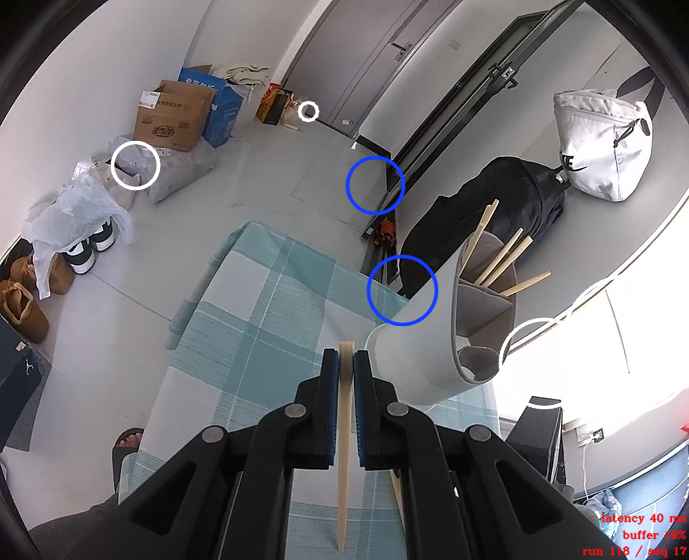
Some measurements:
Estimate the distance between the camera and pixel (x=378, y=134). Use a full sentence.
Seen from the camera, pixel (x=378, y=134) lies at a depth of 2.094 metres.
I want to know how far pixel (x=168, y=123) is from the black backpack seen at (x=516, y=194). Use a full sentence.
distance from pixel (x=168, y=123) to the black backpack seen at (x=516, y=194) is roughly 1.060 metres
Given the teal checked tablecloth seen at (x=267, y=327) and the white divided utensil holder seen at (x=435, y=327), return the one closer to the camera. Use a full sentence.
Between the teal checked tablecloth seen at (x=267, y=327) and the white divided utensil holder seen at (x=435, y=327), the lens is nearest to the white divided utensil holder.
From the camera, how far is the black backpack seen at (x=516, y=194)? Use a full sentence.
The camera sees the black backpack seen at (x=516, y=194) at a depth of 0.422 metres.
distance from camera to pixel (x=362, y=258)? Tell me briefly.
Pixel (x=362, y=258) is at a depth of 1.129 metres.
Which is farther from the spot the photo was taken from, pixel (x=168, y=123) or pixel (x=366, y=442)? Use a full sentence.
Of pixel (x=168, y=123) and pixel (x=366, y=442), the one farther from the camera is pixel (x=168, y=123).
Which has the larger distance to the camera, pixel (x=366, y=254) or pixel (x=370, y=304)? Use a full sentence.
Between pixel (x=366, y=254) and pixel (x=370, y=304), the greater distance from the camera belongs to pixel (x=366, y=254).
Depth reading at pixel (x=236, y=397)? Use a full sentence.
From the look of it, pixel (x=236, y=397) is 0.191 metres from the camera.
